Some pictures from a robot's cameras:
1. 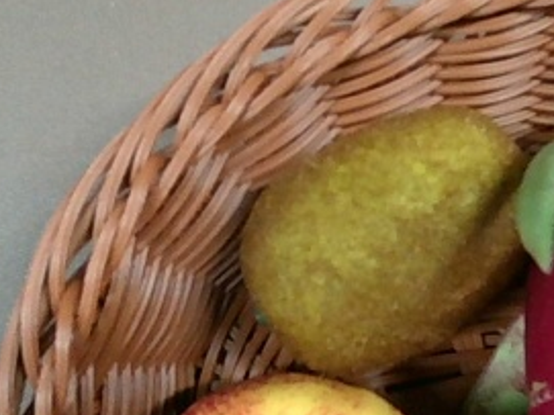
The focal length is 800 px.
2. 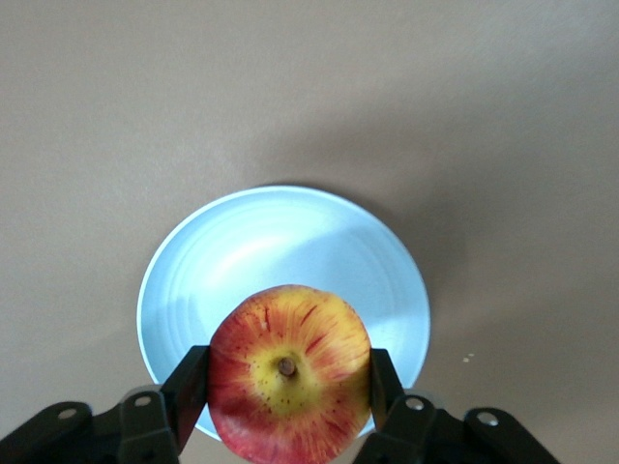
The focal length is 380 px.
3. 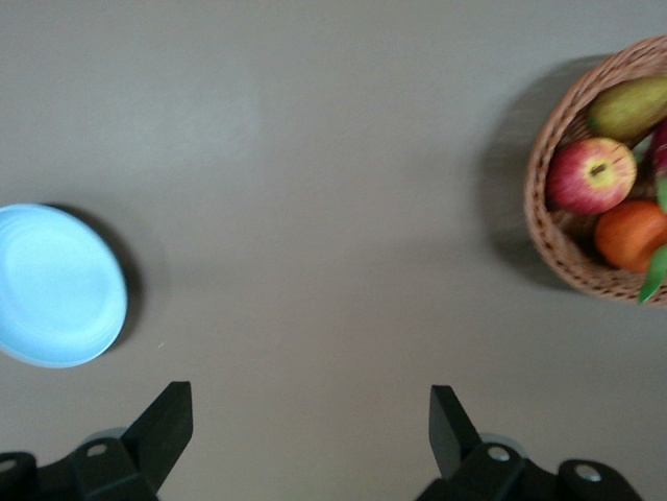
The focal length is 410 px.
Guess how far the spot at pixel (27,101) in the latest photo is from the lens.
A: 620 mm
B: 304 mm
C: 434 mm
C

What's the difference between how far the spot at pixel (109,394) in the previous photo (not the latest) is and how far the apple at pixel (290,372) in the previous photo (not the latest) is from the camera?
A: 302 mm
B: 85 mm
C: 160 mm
C

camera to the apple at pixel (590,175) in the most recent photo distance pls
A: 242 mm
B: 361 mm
B

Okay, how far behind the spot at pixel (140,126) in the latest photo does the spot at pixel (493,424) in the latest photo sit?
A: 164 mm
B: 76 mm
B

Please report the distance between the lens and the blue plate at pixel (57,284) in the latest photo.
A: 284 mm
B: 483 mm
B

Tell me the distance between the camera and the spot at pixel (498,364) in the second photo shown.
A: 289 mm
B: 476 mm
A

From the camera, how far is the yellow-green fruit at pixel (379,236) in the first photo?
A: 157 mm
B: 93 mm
A

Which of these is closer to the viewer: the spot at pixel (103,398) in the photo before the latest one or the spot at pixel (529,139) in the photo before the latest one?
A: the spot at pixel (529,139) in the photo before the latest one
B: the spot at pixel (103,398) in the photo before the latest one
A

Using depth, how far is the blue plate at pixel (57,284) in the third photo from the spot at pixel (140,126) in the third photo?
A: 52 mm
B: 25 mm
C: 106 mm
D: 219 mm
D

